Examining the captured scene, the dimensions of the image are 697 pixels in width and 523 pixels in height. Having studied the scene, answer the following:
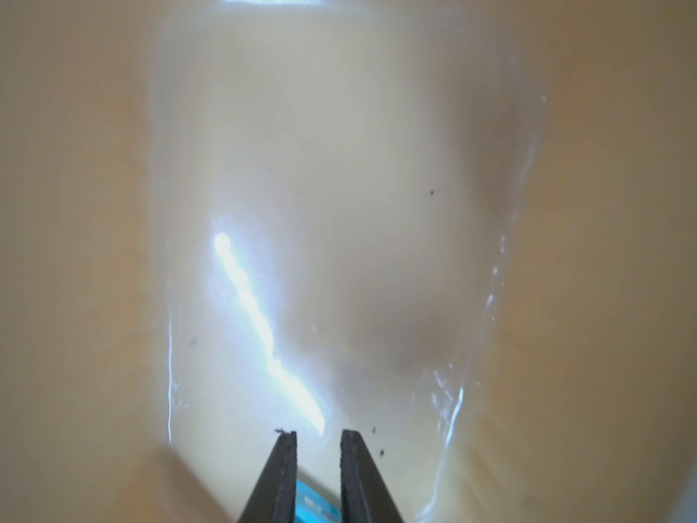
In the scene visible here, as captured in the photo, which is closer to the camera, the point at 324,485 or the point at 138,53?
the point at 138,53

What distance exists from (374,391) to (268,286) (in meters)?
0.063

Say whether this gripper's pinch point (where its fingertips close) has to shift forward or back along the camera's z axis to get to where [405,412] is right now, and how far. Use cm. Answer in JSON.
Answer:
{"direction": "forward", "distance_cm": 3.8}

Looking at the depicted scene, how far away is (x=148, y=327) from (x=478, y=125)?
0.489 ft

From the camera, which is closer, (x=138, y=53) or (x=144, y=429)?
(x=138, y=53)

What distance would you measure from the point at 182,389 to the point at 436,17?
0.167 meters

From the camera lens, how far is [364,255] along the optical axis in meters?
0.117

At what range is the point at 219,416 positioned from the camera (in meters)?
0.125

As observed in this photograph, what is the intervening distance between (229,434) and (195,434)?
0.016 metres

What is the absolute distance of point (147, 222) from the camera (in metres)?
0.108

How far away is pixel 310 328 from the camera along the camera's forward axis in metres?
0.121

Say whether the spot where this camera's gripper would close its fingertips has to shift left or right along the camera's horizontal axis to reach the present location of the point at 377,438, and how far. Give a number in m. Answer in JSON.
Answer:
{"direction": "right", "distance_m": 0.022}

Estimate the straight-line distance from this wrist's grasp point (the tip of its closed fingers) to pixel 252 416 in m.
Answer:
0.049

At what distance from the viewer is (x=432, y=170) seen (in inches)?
4.51

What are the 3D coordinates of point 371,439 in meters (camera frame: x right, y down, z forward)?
(0.010, 0.076, 0.132)

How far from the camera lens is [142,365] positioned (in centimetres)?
11.4

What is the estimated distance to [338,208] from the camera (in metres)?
0.114

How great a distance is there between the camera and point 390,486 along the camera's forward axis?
5.40 inches

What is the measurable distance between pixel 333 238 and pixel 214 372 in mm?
75

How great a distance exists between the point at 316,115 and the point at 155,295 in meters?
0.092

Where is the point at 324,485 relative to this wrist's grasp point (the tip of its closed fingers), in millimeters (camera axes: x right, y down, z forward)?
(-2, 44, 42)

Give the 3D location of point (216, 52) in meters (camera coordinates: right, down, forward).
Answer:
(-0.047, -0.068, 0.102)

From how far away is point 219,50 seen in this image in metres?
0.102

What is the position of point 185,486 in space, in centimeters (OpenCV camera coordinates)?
(-7.9, 10.1, 12.9)
